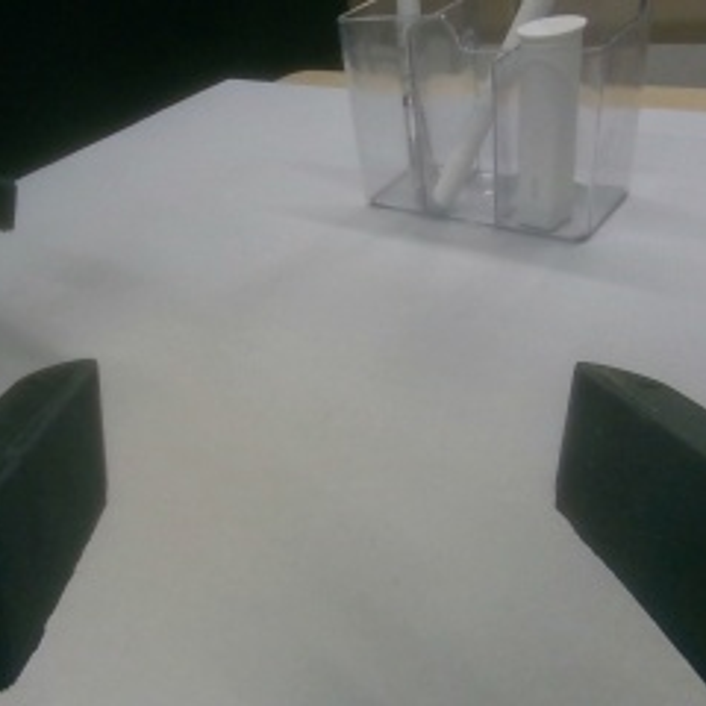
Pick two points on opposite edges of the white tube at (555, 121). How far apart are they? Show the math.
Real size ≈ 2.2 cm
Edges: (520, 121), (576, 122)
Size in the image = √((576 - 520)² + (122 - 121)²) = 56 px
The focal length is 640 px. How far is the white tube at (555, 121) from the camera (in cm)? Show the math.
Distance = focal length · real size / size in the image = 640 · 2.2 / 56 = 25.1 cm
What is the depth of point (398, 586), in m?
0.182
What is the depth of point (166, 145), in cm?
53.6
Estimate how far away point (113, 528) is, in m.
0.221
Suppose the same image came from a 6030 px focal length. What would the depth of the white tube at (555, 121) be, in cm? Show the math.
Distance = focal length · real size / size in the image = 6030 · 2.2 / 56 = 236.9 cm
